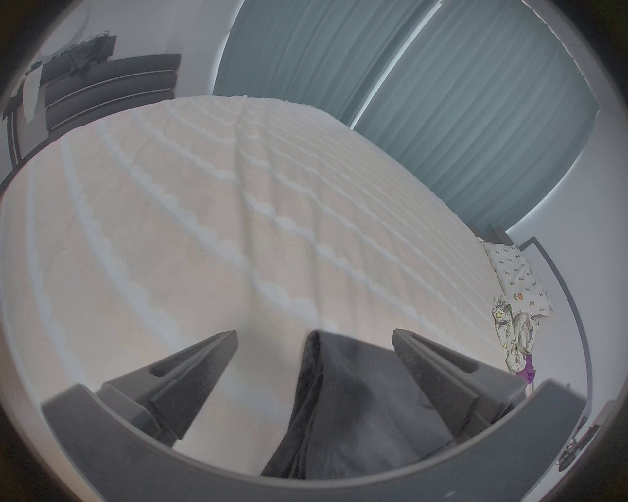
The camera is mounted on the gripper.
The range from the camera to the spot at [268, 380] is 4 in.
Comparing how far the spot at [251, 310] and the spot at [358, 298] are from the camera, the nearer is the spot at [251, 310].
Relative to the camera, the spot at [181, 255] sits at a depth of 4 in.
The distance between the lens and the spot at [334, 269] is 7 in.
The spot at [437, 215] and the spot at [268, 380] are 31 in apart.
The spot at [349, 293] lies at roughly 7 in from the camera.
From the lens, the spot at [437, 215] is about 24 in away.
